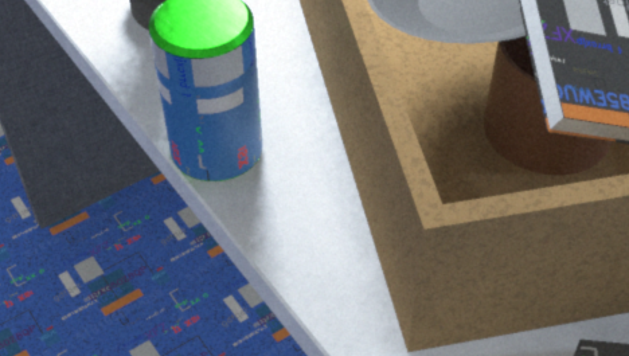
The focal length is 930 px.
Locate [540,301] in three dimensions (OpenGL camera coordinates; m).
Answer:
(0.132, -0.072, -0.549)

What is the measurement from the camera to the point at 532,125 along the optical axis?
0.622 meters

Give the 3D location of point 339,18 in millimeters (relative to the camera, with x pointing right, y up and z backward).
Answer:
(16, 105, -612)

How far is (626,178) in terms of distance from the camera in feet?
1.619

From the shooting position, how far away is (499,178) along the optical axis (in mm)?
649

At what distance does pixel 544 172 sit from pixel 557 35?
136 millimetres

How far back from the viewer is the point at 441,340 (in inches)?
22.02

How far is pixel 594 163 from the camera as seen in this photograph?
2.143ft

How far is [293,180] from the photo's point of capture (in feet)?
2.139

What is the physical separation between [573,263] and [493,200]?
7.5 cm

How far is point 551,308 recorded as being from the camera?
0.557 m

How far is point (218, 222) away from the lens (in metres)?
0.630
